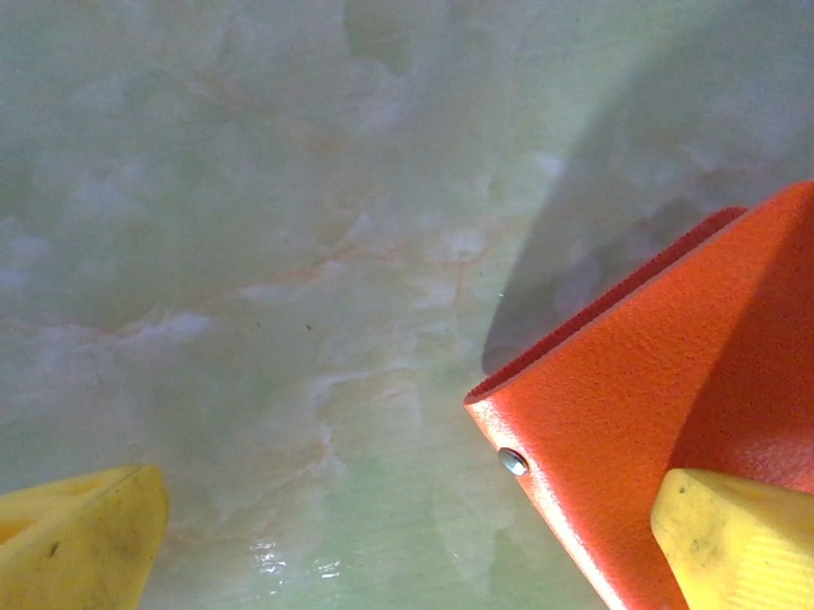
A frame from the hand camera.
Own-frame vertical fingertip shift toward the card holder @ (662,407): up
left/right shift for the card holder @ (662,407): right by 44 mm
